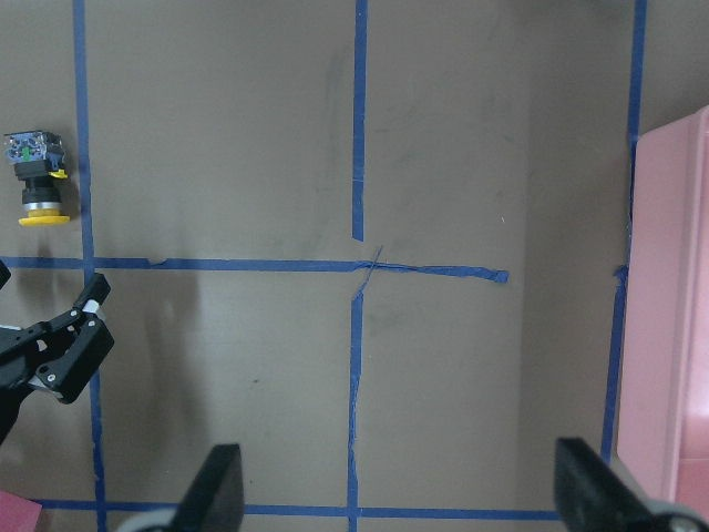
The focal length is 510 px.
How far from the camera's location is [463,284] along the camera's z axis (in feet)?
1.517

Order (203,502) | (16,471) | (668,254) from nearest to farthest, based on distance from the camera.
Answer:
(203,502) < (668,254) < (16,471)

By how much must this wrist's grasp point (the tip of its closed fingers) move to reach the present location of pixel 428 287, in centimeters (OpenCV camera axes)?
(5.3, -4.0, 30.3)

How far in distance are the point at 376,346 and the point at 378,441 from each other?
0.092m

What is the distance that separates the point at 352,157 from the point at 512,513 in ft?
1.203

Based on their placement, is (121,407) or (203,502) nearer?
(203,502)

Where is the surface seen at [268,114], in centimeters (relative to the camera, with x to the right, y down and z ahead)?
(-7.5, -13.3, 44.5)

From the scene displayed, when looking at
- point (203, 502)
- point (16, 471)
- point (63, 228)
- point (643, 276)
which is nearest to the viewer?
point (203, 502)

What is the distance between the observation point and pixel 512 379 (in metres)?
0.474

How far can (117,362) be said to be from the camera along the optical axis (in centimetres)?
47.7

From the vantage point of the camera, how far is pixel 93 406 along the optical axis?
0.483m

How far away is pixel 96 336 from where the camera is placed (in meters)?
0.368

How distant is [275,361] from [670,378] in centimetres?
32.3

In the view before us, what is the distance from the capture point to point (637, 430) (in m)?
0.437

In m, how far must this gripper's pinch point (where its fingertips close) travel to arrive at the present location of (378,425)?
0.333

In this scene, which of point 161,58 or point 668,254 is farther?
point 161,58

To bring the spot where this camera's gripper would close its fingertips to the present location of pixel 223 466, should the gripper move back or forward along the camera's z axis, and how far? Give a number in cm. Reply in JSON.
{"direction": "back", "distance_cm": 3.0}

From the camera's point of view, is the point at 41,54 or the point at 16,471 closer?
the point at 41,54

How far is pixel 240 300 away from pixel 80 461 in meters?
0.224

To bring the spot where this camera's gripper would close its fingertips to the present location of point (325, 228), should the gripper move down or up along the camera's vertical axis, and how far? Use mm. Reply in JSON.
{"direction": "up", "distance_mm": 92}

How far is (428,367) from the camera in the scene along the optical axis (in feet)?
1.553

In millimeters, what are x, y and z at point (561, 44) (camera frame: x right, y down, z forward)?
(174, -189, 434)

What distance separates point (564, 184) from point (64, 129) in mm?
440

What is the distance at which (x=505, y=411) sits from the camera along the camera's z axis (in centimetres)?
47.8

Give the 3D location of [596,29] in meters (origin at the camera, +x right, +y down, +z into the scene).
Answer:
(0.203, -0.201, 0.432)

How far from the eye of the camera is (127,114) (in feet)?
1.467

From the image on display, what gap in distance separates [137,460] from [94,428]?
51mm
